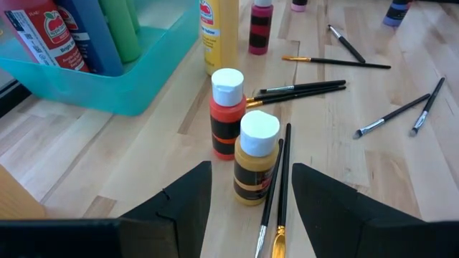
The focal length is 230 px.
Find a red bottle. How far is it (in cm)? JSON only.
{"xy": [263, 26], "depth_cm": 37.0}
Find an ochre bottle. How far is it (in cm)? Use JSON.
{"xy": [257, 146], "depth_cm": 16.3}
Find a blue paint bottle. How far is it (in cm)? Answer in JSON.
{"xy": [80, 11], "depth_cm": 27.4}
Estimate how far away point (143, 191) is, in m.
0.23
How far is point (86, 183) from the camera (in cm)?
24.2
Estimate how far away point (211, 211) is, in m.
0.22
